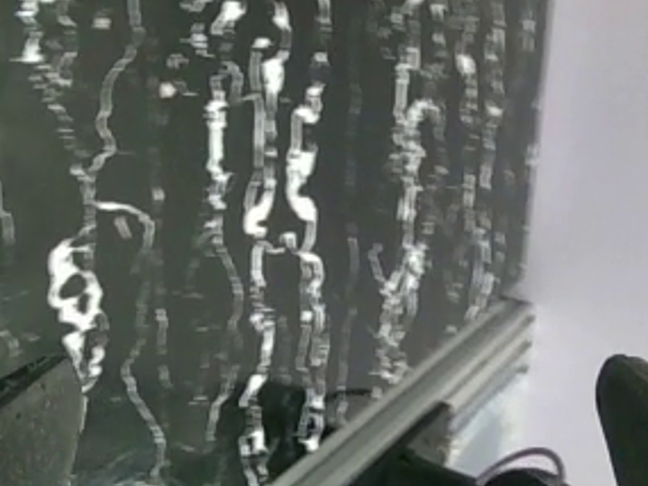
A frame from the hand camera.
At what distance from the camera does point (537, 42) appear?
787mm
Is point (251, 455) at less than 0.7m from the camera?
yes
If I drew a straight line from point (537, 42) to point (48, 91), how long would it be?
544mm
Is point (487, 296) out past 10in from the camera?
yes
